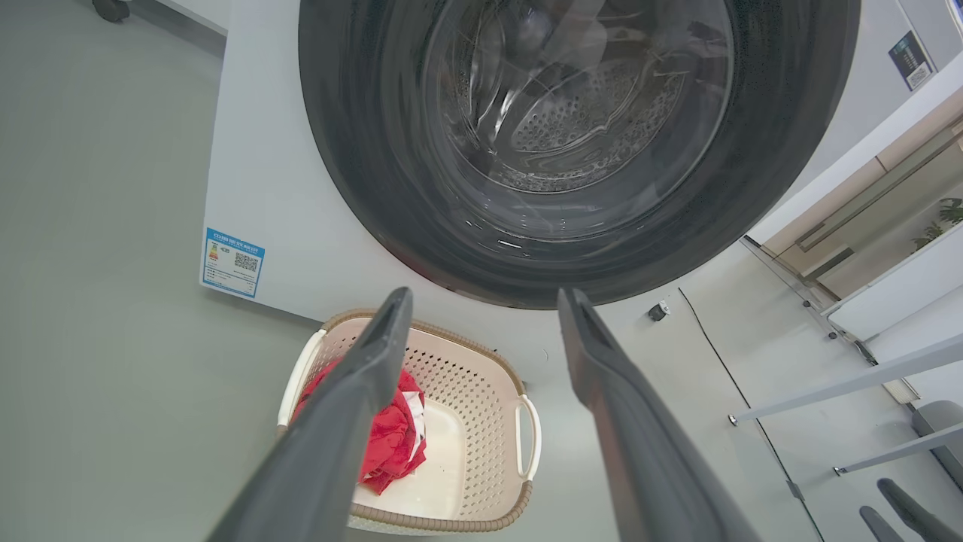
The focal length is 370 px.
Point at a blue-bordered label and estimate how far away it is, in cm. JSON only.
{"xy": [232, 257], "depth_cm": 49.8}
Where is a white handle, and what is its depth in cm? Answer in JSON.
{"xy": [527, 403], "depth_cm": 51.2}
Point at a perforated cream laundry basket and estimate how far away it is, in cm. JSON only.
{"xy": [463, 494], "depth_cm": 51.7}
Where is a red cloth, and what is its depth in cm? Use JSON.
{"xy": [386, 465], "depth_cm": 43.0}
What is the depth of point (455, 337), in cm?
53.2
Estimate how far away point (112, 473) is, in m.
0.357
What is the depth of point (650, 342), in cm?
114.1
